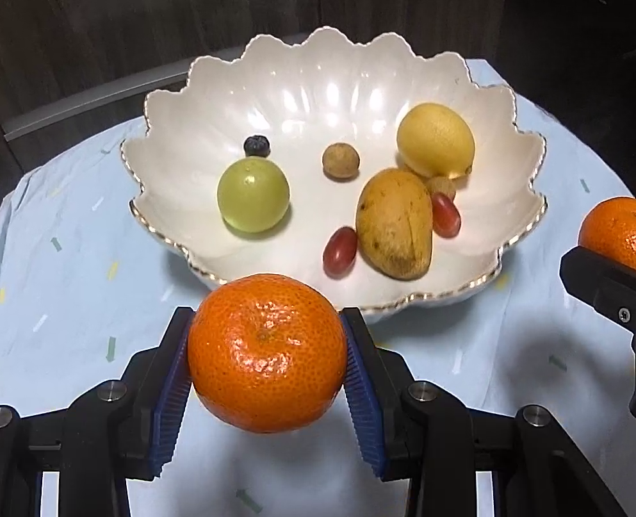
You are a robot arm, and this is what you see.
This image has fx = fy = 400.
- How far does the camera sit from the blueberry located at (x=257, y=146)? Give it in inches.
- 11.7 inches.
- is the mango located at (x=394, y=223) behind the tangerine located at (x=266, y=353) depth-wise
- Yes.
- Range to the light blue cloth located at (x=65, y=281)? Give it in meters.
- 0.238 meters.
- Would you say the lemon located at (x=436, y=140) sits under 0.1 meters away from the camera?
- No.
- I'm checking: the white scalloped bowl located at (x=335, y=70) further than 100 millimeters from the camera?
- Yes.
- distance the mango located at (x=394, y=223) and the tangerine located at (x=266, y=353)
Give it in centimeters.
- 15.2 centimeters.
